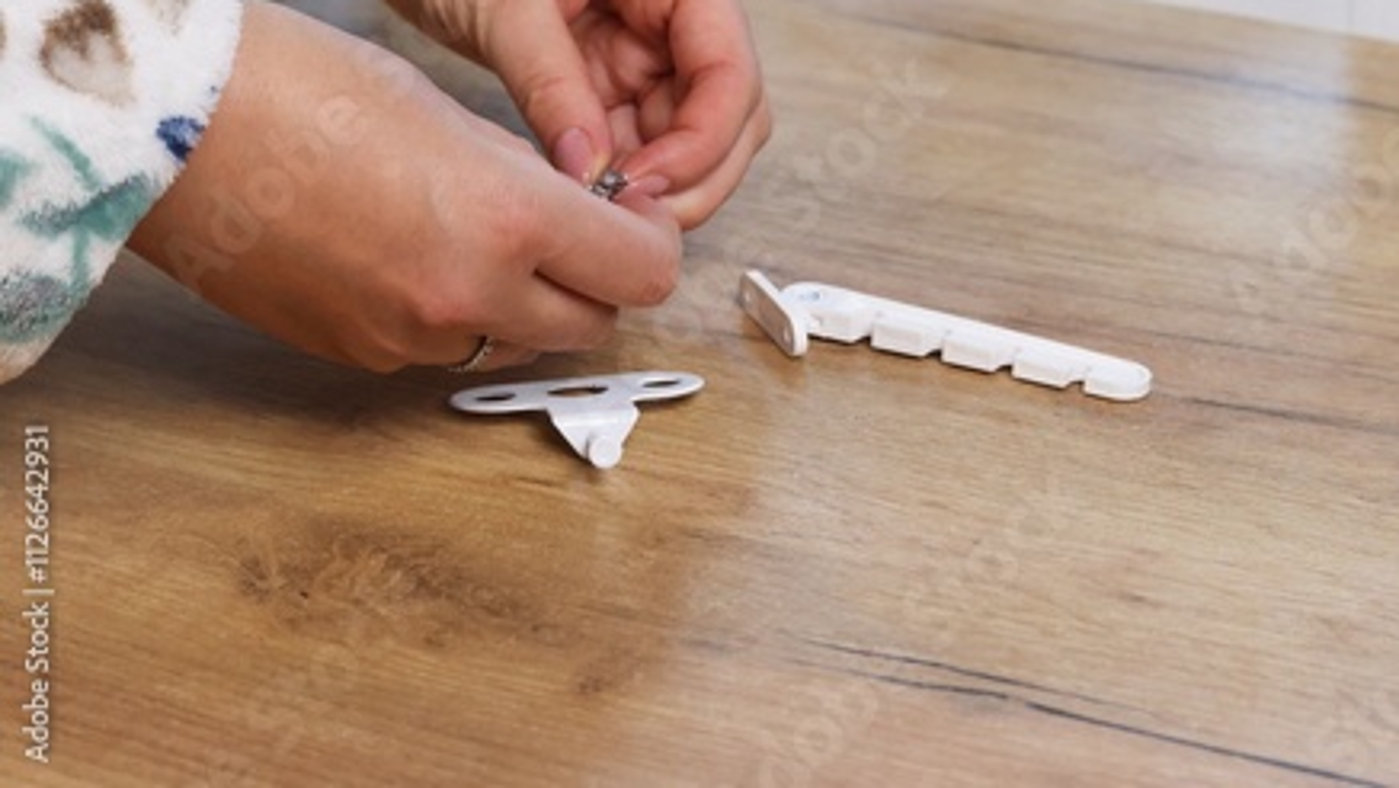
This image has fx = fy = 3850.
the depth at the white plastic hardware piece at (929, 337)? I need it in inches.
33.8
